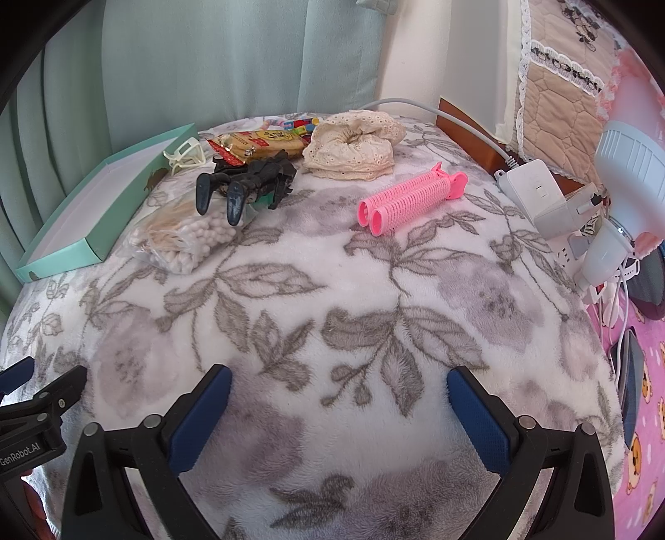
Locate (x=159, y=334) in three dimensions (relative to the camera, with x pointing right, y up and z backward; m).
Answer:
(-0.097, -0.024, -0.118)

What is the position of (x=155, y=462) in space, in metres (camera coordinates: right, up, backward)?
(-0.046, -0.044, -0.043)

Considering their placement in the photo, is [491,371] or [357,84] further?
[357,84]

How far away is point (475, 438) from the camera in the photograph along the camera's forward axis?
0.233 ft

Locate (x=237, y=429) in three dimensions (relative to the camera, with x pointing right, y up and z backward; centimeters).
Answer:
(-3.9, -5.7, -9.0)

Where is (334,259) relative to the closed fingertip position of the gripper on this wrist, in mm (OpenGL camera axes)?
(-1, 54, -15)

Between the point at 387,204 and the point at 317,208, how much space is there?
5.5 centimetres

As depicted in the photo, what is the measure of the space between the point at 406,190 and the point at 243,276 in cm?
11.6

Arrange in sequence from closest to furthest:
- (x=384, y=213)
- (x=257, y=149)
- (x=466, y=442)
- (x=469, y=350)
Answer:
(x=466, y=442)
(x=469, y=350)
(x=384, y=213)
(x=257, y=149)

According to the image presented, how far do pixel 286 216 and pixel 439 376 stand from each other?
138 mm

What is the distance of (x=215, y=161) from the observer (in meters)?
0.181

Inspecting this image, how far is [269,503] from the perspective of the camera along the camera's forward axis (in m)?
0.071

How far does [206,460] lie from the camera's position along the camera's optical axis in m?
0.080

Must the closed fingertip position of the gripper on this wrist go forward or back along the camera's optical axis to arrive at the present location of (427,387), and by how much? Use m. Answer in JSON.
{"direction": "back", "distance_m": 0.030}

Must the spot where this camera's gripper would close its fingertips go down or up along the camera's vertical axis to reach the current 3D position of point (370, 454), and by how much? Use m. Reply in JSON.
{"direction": "down", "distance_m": 0.026}

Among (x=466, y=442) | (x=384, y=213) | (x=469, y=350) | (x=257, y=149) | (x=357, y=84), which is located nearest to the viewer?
(x=466, y=442)

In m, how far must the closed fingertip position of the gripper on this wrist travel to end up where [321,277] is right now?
0.045

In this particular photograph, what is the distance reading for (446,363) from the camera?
10.5 cm

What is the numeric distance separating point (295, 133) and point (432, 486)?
291 mm

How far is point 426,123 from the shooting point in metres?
0.329

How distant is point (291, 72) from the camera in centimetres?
27.9

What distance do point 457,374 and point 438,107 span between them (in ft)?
1.450

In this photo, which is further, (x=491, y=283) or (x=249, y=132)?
(x=249, y=132)

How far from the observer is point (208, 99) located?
11.54 inches

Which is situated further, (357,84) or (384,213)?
(357,84)

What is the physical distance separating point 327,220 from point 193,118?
371 millimetres

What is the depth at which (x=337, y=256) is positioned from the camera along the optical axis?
146 millimetres
